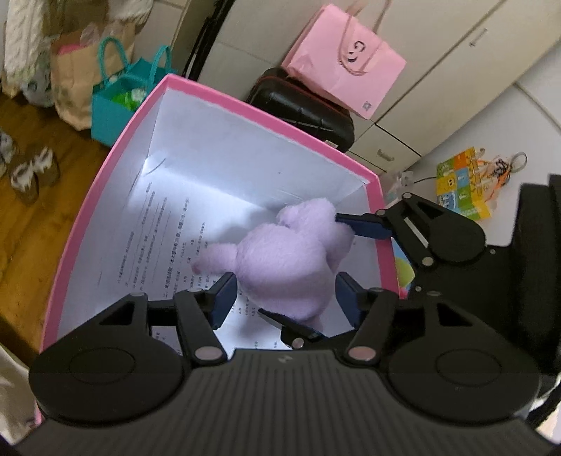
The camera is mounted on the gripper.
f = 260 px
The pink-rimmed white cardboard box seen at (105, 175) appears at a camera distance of 108 mm.
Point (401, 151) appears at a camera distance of 1108 mm.
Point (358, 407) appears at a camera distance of 39 mm.
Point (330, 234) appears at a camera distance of 194 mm.
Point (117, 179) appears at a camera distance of 132 mm.
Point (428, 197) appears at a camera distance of 1048 mm.
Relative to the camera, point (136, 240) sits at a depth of 192 mm.
